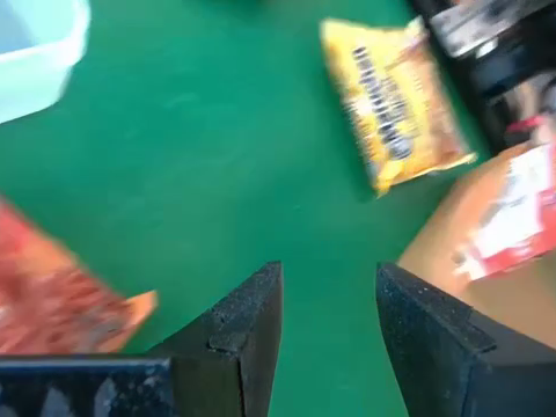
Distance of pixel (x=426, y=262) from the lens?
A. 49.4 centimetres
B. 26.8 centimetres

B. 26.8 centimetres

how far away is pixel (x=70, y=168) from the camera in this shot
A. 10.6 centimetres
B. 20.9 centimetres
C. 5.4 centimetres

B. 20.9 centimetres

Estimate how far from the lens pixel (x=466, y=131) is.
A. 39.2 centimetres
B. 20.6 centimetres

A. 39.2 centimetres

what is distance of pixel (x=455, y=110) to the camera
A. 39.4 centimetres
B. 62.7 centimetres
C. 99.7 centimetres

A. 39.4 centimetres

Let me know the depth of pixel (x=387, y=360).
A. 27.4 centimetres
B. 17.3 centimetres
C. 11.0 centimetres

A. 27.4 centimetres

